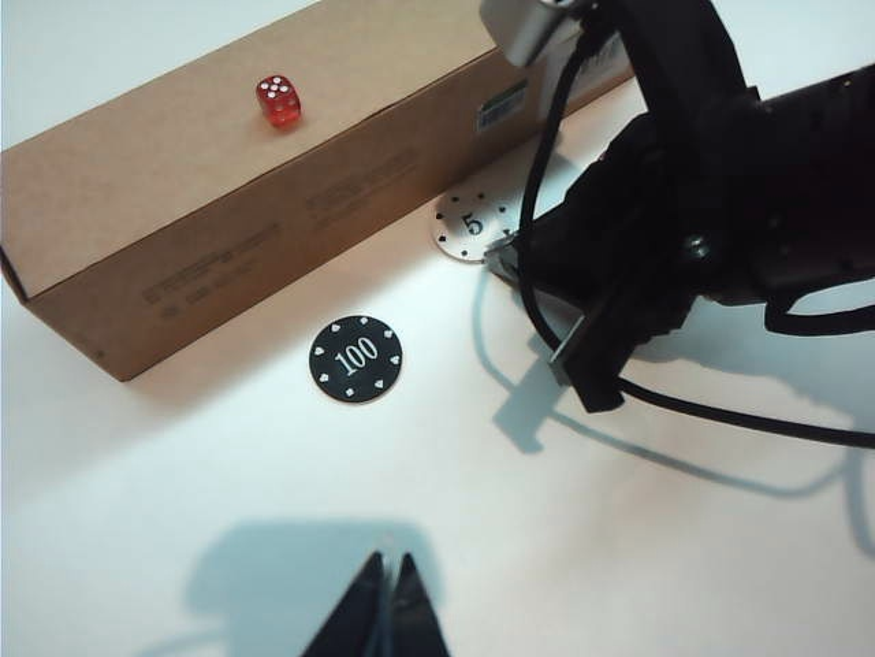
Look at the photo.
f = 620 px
Operator: Compared with the jaws, is the rectangular box at 162,211 on the left or the right?
Robot: left
Operator: What's the approach-axis offset to the black chip at 357,349 from the fingertips? (Unit: inches) Leave out the unit.
Robot: 6.2
Operator: By how much should the gripper move forward to bring its tips level with the rectangular box at 162,211? (Unit: inches) Leave out the unit.
Robot: 5.3
Operator: Relative to the gripper, is the black chip at 357,349 on the left? (Y/N)
Robot: Y
Operator: Does the red die at 278,96 lie left or right of the jaws?
Robot: left
Operator: For pointing straight at the rectangular box at 162,211, is the needed shift up or down in the camera frame?
Robot: up
Operator: For this image, determine the depth of the red die at 278,96. (Unit: inches) Leave out the unit.
Robot: 8.5
